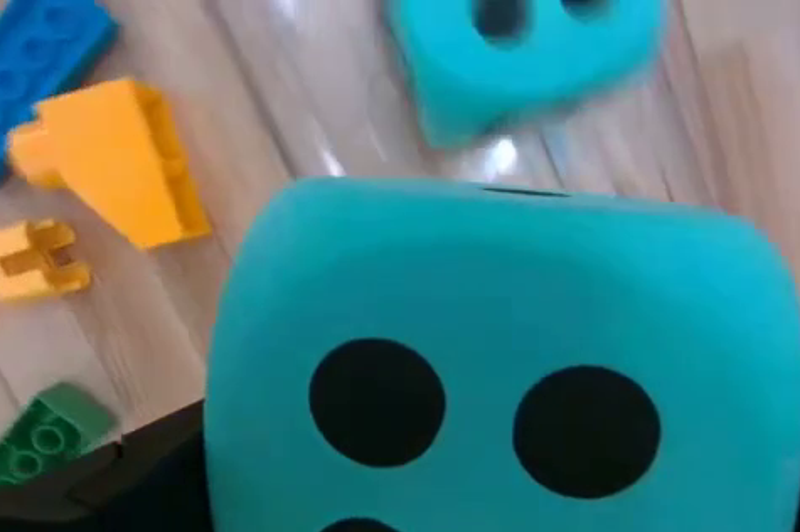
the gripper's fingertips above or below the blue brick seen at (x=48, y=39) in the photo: below
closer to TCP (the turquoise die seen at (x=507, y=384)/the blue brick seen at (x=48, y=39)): the turquoise die
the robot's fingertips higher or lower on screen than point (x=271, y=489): higher
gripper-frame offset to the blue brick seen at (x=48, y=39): 16.4 cm to the left, 7.9 cm up and 14.4 cm forward
